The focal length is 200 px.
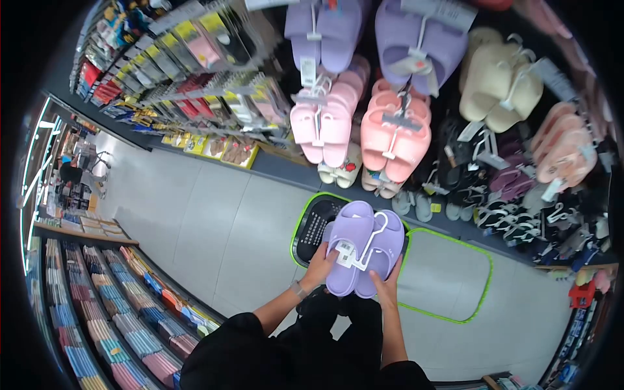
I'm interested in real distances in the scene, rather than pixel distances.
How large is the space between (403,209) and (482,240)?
69.5 cm

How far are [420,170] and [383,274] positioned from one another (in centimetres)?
58.5

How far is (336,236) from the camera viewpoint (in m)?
0.499

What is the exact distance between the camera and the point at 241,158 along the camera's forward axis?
1423 mm

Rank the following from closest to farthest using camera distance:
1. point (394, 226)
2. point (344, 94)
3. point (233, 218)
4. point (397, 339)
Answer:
point (397, 339) → point (394, 226) → point (344, 94) → point (233, 218)

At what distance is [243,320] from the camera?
379mm

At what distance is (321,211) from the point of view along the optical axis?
43.72 inches

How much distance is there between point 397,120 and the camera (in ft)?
1.372

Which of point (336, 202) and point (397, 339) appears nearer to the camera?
point (397, 339)

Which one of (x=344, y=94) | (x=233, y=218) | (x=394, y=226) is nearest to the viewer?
(x=394, y=226)

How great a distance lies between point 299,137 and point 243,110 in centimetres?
29.8

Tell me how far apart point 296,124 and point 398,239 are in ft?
1.534

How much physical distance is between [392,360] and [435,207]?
991mm

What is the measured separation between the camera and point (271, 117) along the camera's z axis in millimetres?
726

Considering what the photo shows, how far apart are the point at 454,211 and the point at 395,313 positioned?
38.80 inches

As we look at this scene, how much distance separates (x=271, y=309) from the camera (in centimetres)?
41.9

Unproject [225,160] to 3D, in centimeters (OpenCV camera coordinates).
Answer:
(-76.1, -37.8, 140.6)

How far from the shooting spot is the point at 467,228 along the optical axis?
3.568 feet

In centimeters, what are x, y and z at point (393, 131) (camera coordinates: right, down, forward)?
(21.9, -23.5, 54.8)

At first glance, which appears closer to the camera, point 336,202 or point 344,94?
point 344,94

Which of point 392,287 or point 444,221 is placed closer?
point 392,287

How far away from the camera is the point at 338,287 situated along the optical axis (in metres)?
0.480

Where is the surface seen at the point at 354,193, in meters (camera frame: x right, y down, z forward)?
(0.189, -0.083, 1.120)
